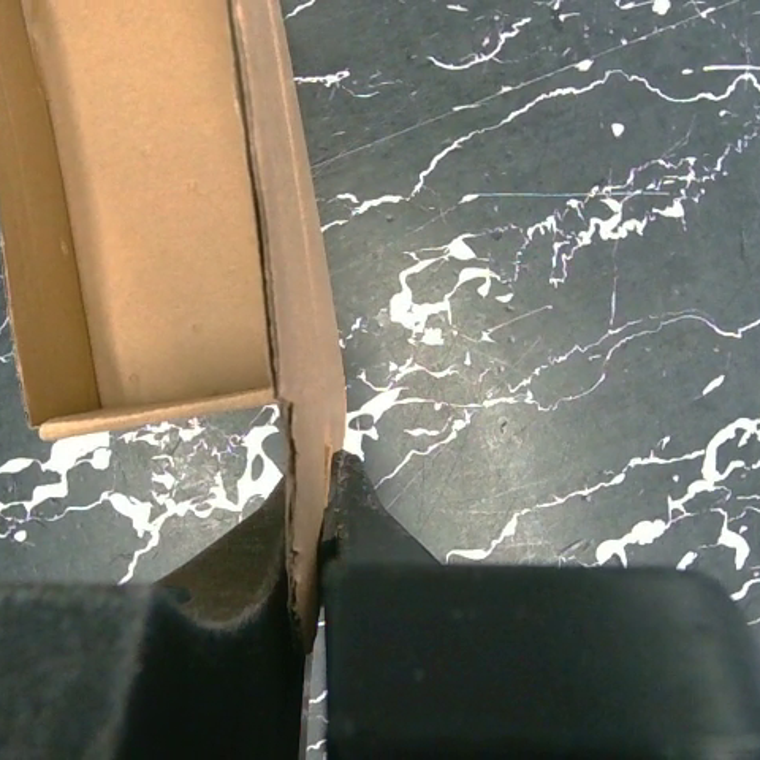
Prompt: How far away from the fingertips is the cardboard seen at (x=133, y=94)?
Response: 0.180 m.

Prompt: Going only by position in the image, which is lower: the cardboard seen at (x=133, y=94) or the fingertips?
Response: The fingertips.

